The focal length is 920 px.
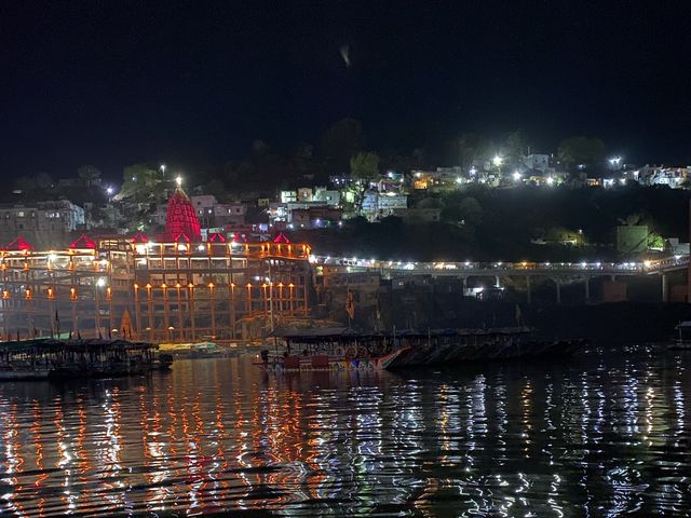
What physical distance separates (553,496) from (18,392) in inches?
1798

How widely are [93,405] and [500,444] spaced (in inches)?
997

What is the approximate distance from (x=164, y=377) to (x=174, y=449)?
41.3m

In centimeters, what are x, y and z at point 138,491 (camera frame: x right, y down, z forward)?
(-497, 560, 2209)

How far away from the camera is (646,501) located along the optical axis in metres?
20.0

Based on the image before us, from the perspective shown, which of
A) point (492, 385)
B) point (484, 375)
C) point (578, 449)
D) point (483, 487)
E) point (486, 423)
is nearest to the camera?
point (483, 487)

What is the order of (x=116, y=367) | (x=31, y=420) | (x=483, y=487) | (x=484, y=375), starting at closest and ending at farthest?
(x=483, y=487) < (x=31, y=420) < (x=484, y=375) < (x=116, y=367)

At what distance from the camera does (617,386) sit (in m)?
48.1

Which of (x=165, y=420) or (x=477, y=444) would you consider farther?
(x=165, y=420)

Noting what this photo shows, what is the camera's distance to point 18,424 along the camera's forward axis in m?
38.1

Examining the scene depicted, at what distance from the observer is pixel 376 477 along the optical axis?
902 inches

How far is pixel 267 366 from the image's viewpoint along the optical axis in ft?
235

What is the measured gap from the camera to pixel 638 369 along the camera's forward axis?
61.0 meters

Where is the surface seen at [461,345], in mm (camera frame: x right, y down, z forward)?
(9641, 7220, 76312)

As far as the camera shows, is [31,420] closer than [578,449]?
No

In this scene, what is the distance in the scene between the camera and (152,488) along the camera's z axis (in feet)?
73.5

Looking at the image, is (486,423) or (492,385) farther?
(492,385)

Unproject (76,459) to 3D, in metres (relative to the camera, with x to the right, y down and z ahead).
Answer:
(-8.06, 5.99, 27.48)

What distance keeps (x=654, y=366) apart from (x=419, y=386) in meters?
21.4

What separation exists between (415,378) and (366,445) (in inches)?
1213

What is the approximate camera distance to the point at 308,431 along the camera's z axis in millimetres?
32406

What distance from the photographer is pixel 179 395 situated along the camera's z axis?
50344 mm

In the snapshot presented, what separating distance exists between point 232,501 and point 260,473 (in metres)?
3.30
